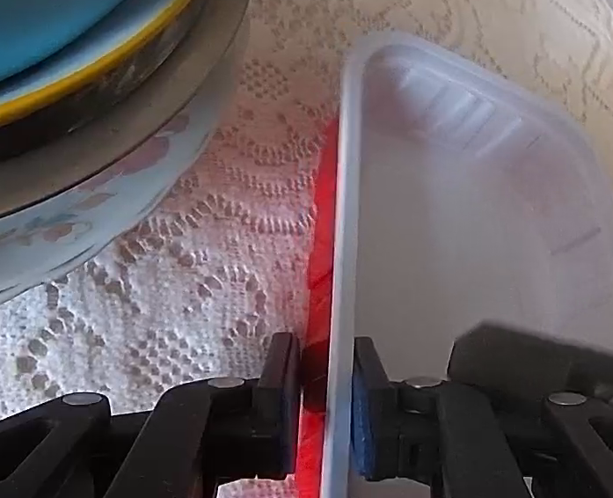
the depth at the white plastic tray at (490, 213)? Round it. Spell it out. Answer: twenty-two centimetres
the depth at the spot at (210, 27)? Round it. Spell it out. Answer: thirteen centimetres
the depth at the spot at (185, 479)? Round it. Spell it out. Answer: seven centimetres
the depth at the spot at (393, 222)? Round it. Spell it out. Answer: twenty centimetres
